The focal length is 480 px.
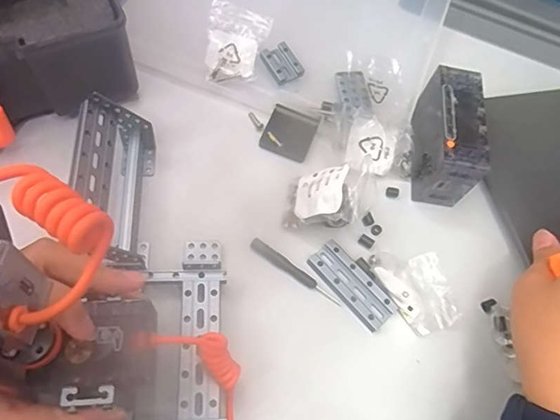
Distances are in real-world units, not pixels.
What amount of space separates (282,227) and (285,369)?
9.7 centimetres

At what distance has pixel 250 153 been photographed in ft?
1.202

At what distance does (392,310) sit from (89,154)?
21.8cm

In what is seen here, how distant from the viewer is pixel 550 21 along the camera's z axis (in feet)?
1.603

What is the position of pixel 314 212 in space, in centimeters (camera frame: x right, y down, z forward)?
(2.3, 0.2, 31.5)

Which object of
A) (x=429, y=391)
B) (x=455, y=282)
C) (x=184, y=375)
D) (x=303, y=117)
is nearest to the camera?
(x=184, y=375)

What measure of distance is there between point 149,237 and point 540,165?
0.307m

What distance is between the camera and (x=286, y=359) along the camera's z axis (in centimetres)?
30.2

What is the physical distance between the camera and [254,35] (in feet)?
1.291

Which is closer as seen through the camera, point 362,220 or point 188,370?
point 188,370

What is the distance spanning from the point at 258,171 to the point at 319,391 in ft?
0.530

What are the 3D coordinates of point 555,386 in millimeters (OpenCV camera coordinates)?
(135, 86, 239)

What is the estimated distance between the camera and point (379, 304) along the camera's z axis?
0.322m

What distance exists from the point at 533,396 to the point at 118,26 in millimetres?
313

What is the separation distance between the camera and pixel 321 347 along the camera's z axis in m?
0.308

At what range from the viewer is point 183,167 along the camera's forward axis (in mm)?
351

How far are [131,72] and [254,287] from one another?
17.7cm

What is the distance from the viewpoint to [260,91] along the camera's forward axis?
38.3 centimetres

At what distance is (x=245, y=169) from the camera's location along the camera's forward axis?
1.184 feet

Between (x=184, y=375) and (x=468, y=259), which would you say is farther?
(x=468, y=259)

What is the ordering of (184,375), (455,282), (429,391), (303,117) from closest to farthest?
(184,375), (429,391), (455,282), (303,117)

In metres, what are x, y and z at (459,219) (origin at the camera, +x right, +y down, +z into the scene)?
(0.136, 0.007, 0.367)
